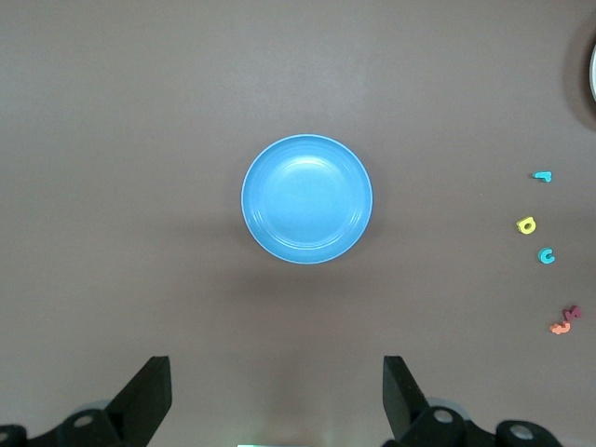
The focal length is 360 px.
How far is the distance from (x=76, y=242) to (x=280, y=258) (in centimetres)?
33.2

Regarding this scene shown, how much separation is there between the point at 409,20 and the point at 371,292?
41.7cm

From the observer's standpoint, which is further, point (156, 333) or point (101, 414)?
point (156, 333)

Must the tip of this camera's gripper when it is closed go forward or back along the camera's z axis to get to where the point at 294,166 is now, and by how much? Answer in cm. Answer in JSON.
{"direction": "forward", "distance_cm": 38.5}

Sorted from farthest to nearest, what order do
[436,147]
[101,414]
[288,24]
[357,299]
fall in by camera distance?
[357,299]
[436,147]
[288,24]
[101,414]

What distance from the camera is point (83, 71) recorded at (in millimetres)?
522

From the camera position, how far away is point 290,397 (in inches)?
25.44

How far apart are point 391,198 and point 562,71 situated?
0.309 m

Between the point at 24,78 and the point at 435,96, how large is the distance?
605 millimetres

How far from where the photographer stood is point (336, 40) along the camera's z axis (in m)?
0.516

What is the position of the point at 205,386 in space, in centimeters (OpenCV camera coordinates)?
(-17.0, 28.4, 64.0)

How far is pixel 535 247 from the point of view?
0.588 m

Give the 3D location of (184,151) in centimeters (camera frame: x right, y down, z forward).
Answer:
(-17.7, -11.6, 54.9)

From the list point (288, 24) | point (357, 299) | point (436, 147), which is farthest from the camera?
point (357, 299)

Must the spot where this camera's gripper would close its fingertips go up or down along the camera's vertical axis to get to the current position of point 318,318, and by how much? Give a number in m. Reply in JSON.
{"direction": "down", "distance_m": 0.093}

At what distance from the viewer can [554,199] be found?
1.872 ft

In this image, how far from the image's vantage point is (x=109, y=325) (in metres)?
0.612

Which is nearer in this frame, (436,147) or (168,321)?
(436,147)

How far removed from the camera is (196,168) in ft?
1.820

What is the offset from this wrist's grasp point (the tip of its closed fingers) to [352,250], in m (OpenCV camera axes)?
(0.094, -0.024, 0.422)

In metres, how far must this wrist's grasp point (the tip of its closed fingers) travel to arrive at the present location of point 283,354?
0.489

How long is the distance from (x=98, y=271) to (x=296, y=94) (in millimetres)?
428

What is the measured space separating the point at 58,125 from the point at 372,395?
681 mm

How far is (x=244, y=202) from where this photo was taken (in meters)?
0.542

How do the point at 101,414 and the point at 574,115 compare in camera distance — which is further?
the point at 574,115

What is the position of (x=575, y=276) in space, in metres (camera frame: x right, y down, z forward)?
(0.461, 0.081, 0.599)

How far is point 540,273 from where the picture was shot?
1.961 feet
